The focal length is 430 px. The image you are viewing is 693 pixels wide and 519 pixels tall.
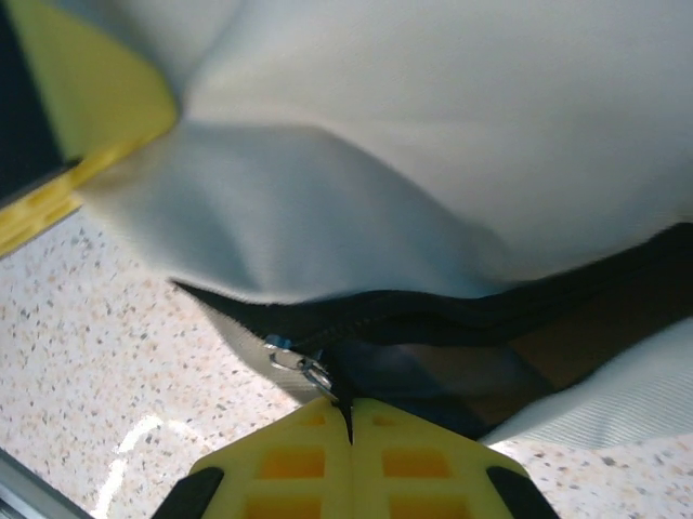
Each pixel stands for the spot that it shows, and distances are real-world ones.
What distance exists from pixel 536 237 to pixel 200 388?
15.2 centimetres

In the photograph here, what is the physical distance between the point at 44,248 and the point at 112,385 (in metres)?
0.071

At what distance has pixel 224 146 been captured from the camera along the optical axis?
127mm

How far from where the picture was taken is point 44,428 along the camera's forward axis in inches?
8.68

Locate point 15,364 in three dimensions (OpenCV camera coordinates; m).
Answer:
(-0.171, 0.052, 0.215)

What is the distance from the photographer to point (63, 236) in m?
0.189

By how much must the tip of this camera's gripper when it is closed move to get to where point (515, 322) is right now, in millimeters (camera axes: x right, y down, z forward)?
(49, -17, 34)

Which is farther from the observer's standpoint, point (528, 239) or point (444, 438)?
point (528, 239)

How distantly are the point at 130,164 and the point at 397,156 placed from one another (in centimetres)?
7.7

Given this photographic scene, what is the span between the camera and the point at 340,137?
125 mm

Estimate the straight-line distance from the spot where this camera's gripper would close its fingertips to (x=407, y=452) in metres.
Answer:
0.024

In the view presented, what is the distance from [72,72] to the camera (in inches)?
3.43

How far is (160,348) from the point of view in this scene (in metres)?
0.190

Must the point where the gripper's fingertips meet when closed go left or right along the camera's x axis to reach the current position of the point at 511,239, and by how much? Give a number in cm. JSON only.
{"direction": "right", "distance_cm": 4.7}

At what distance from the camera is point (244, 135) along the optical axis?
12.7cm

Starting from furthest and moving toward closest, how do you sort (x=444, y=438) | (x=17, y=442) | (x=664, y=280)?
(x=17, y=442) > (x=664, y=280) > (x=444, y=438)

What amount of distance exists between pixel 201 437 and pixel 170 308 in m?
0.063

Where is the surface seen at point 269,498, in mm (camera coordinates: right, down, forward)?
(-11, 33, 58)

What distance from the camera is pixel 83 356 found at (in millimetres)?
202

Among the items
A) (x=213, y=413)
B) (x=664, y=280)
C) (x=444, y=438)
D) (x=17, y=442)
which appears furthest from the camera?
(x=17, y=442)

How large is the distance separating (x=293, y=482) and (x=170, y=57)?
122 mm

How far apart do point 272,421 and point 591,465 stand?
0.126m

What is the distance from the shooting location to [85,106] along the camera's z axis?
0.291 feet

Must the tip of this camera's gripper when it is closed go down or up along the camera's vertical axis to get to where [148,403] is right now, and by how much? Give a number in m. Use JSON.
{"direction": "down", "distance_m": 0.032}

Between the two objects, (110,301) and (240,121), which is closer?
(240,121)

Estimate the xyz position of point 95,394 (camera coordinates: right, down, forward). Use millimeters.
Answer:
(-124, 64, 206)
